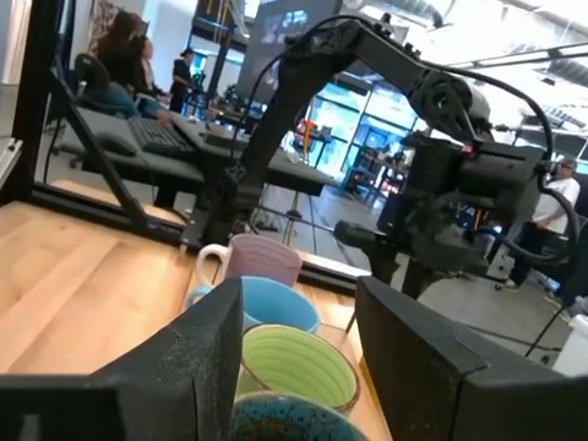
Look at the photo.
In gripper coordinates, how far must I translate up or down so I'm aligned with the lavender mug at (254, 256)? Down 13.8 cm.
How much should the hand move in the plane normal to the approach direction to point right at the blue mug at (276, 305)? Left 0.1 cm and down 15.6 cm.
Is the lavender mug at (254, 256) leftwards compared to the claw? Yes.
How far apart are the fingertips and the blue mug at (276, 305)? About 28.4 cm.
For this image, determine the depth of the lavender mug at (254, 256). About 44.9 cm.
